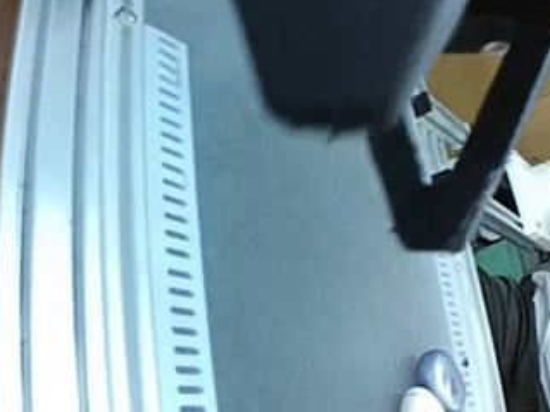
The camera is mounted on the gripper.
Q1. Give an estimate of the distance between the surface at x=480, y=180 and the surface at x=16, y=281. No need to be exact. Don't use digits.
A1. two hundred thirteen millimetres

Q2. What's the camera's distance to the surface at x=145, y=362? No need to be exact. Don't use digits.
A2. two hundred eighty-six millimetres

Q3. From where this photo was taken, how far away is the surface at x=235, y=42? No need to be exact. Don't use digits.
A3. four hundred sixty-two millimetres

